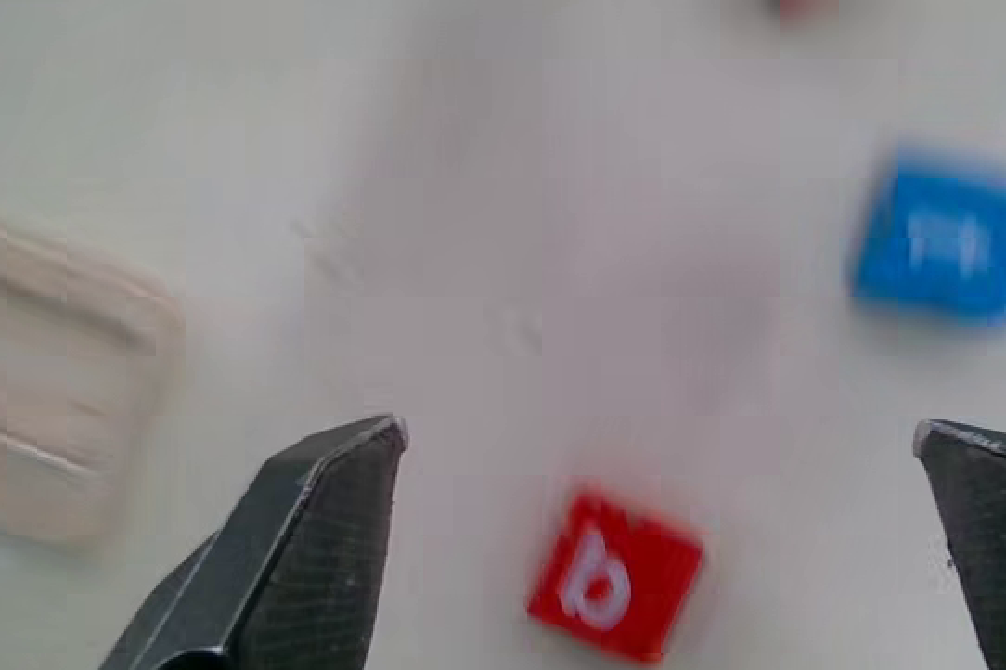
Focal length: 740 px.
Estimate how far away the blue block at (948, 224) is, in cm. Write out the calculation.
True size ~ 3.2 cm
Edges: (930, 309), (961, 165)
Size in the image = sqrt((961 - 930)**2 + (309 - 165)**2) = 147 px
Depth = focal length * true size / size in the image = 740 * 3.2 / 147 = 16.1 cm
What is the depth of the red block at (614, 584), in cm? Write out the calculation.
True size ~ 3.0 cm
Edges: (590, 643), (644, 515)
Size in the image = sqrt((644 - 590)**2 + (643 - 515)**2) = 139 px
Depth = focal length * true size / size in the image = 740 * 3.0 / 139 = 16.0 cm
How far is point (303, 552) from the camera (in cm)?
6.9
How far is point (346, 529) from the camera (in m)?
0.080
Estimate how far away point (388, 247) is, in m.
0.166
